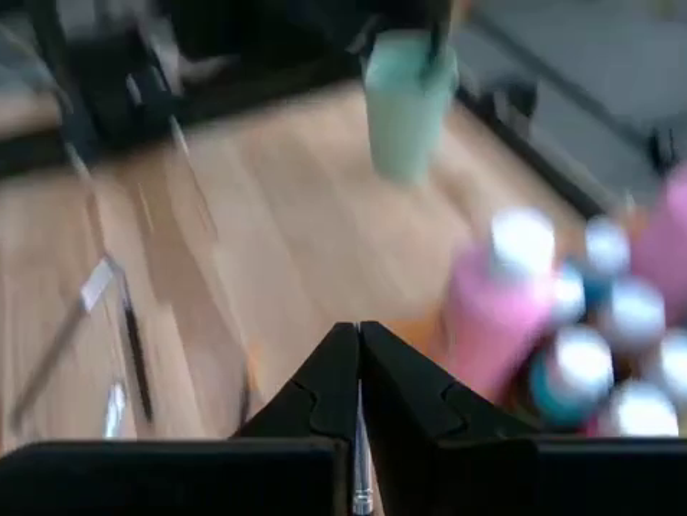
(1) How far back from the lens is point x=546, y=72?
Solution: Point x=546, y=72 sits about 2142 millimetres away.
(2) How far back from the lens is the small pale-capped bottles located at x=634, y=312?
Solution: The small pale-capped bottles located at x=634, y=312 sits about 256 millimetres away.
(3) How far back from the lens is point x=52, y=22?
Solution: Point x=52, y=22 sits about 390 millimetres away.
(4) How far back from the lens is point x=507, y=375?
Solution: Point x=507, y=375 sits about 284 millimetres away.
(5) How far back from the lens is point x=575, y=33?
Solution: Point x=575, y=33 sits about 2359 millimetres away.
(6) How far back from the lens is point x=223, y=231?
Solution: Point x=223, y=231 sits about 426 millimetres away.
